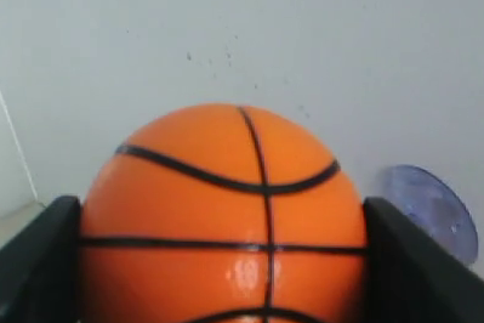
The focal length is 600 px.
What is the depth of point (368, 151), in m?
0.23
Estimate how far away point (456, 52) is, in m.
0.19
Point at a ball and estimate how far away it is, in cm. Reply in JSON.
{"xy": [223, 226], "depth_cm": 9.3}
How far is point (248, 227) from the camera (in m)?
0.09
